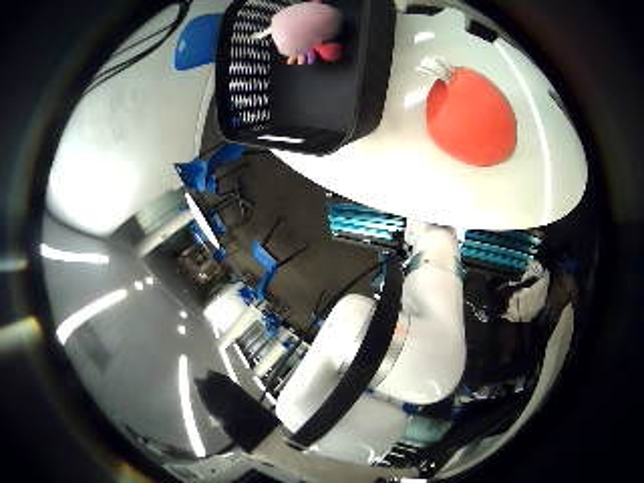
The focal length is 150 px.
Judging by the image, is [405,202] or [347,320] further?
[405,202]

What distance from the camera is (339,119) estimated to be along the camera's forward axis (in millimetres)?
227

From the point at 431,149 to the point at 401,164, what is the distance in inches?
2.20

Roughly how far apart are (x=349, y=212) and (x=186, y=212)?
229.07 inches

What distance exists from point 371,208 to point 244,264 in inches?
193.15

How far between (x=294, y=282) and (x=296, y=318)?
246.0 centimetres

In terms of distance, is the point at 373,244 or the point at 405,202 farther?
the point at 373,244

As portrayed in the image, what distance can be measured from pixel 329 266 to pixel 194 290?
6.111 m

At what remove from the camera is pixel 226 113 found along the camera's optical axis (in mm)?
216

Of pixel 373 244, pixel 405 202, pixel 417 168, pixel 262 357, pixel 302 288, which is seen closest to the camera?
pixel 417 168

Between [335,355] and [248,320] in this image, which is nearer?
[335,355]

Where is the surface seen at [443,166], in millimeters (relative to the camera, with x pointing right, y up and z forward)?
(194, 114, 180)

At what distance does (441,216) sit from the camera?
0.738ft

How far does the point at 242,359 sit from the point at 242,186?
6.391 meters

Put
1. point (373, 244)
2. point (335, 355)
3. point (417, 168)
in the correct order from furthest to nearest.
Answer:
point (373, 244)
point (417, 168)
point (335, 355)

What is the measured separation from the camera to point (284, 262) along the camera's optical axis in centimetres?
180.4

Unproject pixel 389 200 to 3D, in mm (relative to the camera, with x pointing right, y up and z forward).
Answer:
(134, 74, 272)

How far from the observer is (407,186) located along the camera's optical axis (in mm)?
236

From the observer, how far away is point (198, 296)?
481.9 cm

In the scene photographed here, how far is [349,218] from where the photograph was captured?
442 mm

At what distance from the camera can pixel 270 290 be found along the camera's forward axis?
4.376m

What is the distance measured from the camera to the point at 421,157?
0.194m

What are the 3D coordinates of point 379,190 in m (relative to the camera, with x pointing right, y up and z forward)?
(0.115, 0.093, 0.272)
